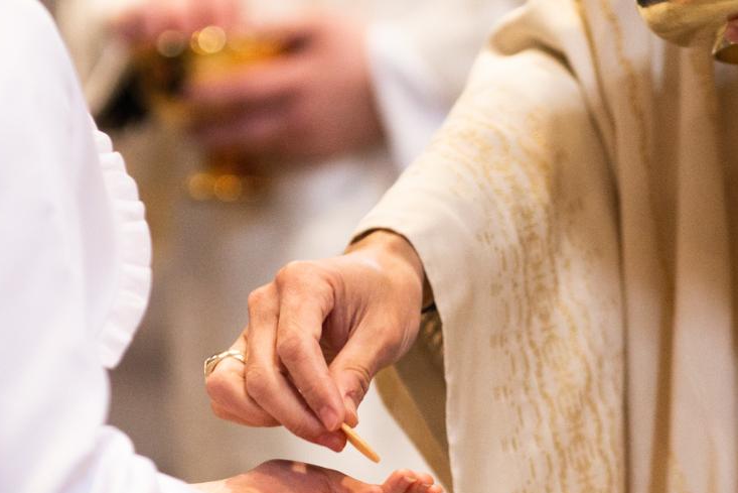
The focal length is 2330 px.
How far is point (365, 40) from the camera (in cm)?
229.2
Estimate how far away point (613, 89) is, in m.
1.66
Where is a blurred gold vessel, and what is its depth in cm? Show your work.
Position in the image: (179, 110)
Opposite edges: (183, 34), (231, 201)
Size in the image = √((231 − 183)² + (201 − 34)²) = 174 px
Real size ≈ 17.0 cm
Distance from the camera = focal length × real size / size in the image = 2330 × 17.0 / 174 = 227.6 cm
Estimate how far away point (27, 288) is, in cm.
125.3
